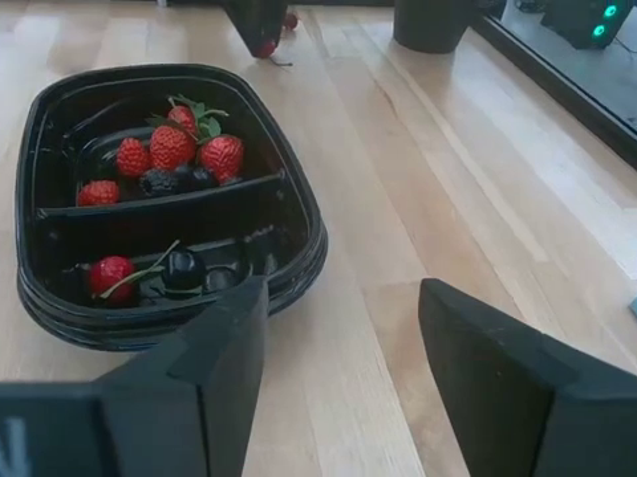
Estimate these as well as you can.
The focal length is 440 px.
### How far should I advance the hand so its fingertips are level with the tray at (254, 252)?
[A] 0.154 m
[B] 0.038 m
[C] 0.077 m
A

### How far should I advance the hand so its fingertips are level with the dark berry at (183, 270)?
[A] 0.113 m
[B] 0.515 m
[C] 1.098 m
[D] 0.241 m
A

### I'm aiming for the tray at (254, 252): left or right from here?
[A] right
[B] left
B

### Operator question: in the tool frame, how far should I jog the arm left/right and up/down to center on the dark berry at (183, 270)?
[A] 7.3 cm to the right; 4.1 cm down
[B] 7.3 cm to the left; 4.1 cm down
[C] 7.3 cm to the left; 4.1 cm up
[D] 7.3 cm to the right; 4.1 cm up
B

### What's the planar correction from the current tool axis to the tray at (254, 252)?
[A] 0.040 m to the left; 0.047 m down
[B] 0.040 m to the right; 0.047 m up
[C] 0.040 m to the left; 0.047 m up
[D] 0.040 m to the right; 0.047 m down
A

